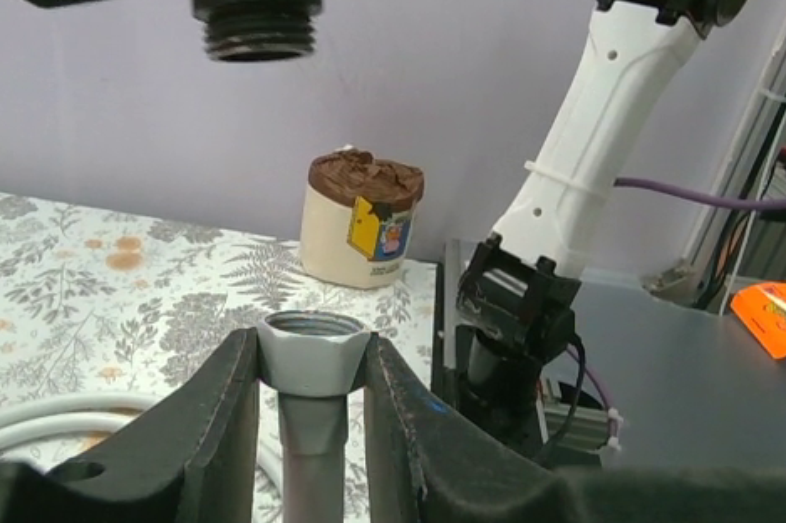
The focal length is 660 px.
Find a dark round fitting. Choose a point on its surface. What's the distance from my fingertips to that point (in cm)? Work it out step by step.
Where the fingertips would meet: pixel (312, 348), depth ≈ 14.9 cm
Dark round fitting: pixel (243, 32), depth ≈ 11.3 cm
Forward = object depth - fingertip depth = 11.3 - 14.9 = -3.6 cm
Right of the fingertips ≈ -1.2 cm
Down from the fingertips ≈ -5.9 cm
Straight-line distance = √(forward² + right² + down²) = √((-3.6)² + (-1.2)² + (-5.9)²) = 7.0 cm
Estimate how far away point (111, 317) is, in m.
0.637
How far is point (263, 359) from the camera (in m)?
0.139
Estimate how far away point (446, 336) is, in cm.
65.0
